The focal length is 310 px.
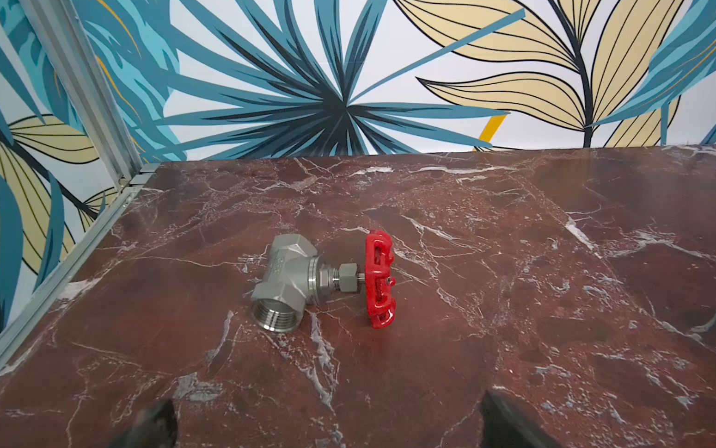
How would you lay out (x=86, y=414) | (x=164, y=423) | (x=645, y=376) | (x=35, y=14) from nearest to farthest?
1. (x=164, y=423)
2. (x=86, y=414)
3. (x=645, y=376)
4. (x=35, y=14)

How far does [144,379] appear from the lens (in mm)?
192

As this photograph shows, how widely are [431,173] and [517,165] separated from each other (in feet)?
0.362

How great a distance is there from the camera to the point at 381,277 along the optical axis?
19.5 centimetres

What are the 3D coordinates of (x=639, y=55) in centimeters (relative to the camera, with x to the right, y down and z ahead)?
(34.5, -19.4, 42.4)

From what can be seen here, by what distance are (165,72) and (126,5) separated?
0.067 meters

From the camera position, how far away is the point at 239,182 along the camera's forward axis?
1.223 feet

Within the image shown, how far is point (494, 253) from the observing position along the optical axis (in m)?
0.293

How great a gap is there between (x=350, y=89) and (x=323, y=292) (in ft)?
0.904

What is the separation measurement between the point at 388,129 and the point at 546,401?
1.103 ft

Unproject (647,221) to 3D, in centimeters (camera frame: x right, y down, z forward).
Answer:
(28.3, -0.1, 33.3)

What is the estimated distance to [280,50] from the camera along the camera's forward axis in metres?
0.369

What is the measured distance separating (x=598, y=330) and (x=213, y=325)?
0.281 m

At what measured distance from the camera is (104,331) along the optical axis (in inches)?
8.52

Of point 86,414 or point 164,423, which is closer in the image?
point 164,423

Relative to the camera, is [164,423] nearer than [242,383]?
Yes

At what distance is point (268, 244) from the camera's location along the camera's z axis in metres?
0.292

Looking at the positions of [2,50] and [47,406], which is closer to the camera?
[47,406]

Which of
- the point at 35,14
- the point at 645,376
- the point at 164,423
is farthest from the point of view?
the point at 35,14

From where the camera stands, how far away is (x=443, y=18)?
374 mm

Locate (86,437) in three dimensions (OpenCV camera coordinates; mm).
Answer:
(-160, 118, 165)

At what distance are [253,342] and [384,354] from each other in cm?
9.3

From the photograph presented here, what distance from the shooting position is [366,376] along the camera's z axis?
20.2cm
